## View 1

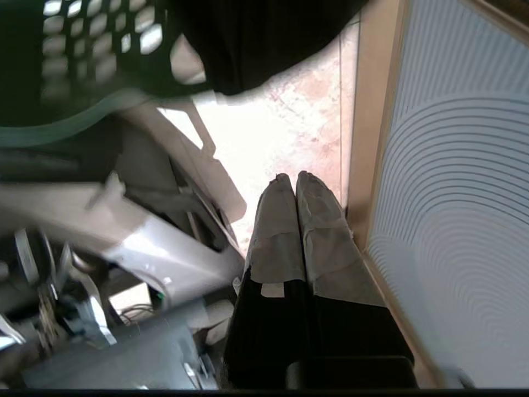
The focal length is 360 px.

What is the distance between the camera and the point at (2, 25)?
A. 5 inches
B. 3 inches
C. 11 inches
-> C
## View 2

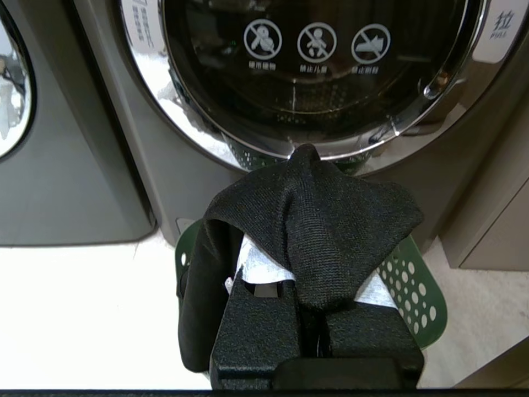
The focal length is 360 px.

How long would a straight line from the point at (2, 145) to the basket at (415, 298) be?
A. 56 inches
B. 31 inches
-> B
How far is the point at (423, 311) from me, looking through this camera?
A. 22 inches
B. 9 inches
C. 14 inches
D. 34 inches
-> A
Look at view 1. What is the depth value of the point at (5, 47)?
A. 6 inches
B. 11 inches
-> B
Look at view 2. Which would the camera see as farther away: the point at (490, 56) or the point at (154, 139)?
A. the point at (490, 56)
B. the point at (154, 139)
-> B
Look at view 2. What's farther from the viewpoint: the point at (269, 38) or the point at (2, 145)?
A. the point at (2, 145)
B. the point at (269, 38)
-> A
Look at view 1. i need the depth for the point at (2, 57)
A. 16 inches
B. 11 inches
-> B
